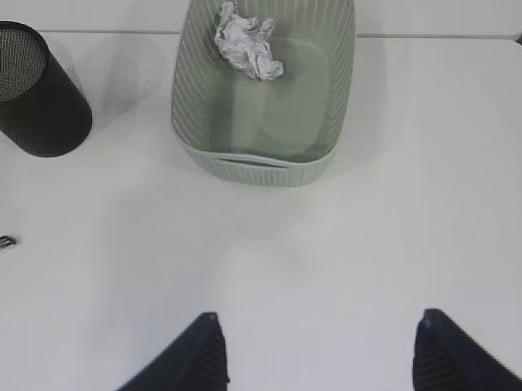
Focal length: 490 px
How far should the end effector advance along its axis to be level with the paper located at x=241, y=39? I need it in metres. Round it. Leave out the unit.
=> 0.42
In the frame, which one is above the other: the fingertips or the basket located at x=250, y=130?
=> the basket located at x=250, y=130
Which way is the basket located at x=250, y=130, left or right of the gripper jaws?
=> left
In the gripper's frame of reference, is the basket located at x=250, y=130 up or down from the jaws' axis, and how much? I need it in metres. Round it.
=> 0.05 down
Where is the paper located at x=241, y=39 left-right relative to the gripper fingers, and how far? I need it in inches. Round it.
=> 3 left
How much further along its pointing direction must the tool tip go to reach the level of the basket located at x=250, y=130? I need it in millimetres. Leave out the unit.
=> 414
